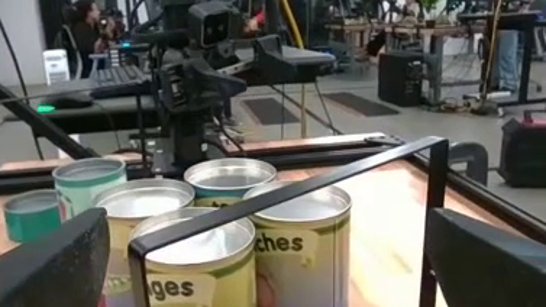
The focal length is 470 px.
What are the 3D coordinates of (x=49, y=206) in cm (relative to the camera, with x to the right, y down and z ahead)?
(-22.9, 5.4, 46.0)

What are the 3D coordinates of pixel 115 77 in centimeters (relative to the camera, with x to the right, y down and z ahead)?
(-44.8, -21.5, 128.2)

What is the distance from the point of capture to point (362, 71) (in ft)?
18.701

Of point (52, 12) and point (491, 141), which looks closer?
point (491, 141)

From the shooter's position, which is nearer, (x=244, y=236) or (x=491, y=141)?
(x=244, y=236)

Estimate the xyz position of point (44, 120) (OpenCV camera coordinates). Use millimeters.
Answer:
(-358, -51, 699)

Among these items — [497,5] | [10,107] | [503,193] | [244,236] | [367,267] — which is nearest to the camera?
[244,236]

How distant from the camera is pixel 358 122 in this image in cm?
436.0

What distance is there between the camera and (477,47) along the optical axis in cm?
513.9

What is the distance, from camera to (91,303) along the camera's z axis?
0.298 feet

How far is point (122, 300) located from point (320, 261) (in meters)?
0.129

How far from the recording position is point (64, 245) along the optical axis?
8.0 centimetres

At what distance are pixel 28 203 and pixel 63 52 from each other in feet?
10.327

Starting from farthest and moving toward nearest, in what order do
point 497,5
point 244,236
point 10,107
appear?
point 497,5 > point 10,107 > point 244,236

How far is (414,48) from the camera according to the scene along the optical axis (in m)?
5.096

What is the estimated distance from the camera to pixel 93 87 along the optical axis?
3.799 feet

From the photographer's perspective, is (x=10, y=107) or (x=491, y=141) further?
(x=491, y=141)

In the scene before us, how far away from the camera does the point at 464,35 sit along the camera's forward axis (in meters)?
4.679

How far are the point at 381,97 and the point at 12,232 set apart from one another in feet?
16.719

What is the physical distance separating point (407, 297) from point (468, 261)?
380 millimetres

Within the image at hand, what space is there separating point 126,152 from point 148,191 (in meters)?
0.613

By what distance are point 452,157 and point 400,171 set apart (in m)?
0.083

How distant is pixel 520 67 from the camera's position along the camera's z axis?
4.462 m
